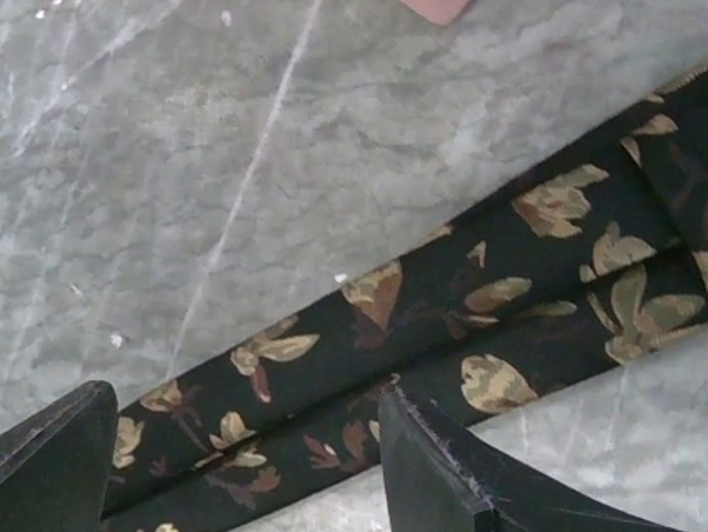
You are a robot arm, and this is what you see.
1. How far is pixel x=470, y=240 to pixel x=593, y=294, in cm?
3.8 cm.
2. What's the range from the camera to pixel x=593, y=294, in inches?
8.5 in.
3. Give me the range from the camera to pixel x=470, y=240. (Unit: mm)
227 mm.
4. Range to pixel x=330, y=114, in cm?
25.6 cm.
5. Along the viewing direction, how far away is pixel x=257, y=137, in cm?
26.4 cm.
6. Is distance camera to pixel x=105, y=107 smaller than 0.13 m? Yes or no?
No.
